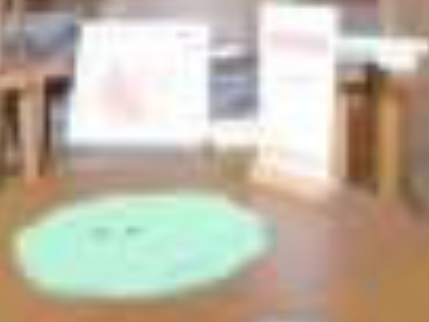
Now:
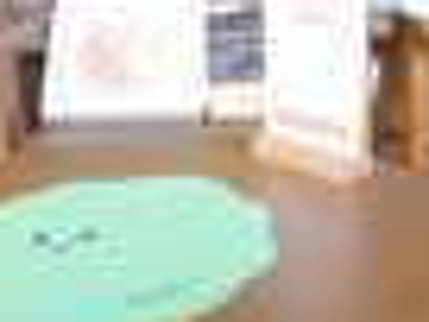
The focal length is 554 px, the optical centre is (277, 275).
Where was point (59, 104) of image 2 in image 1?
[82, 131]
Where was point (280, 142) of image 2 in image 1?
[270, 169]
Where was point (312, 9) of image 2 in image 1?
[295, 72]
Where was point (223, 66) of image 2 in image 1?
[224, 104]
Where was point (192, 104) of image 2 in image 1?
[197, 136]
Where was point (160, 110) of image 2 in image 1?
[170, 140]
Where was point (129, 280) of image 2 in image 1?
[166, 260]
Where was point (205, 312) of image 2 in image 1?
[219, 278]
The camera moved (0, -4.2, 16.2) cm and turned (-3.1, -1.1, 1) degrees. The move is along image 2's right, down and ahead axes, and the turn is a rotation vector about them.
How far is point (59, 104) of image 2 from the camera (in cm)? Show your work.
In image 1: (82, 131)
Lens distortion: too large to triangulate
Estimated depth: about 92.6 cm
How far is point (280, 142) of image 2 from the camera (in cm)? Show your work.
In image 1: (270, 169)
Lens distortion: small
With the camera's turn undone = (270, 169) rotated by (3.1, 1.1, -1) degrees = (278, 138)
Parallax in y = 138 - 142 = -4 px, too small to triangulate
Estimated depth: about 49.0 cm
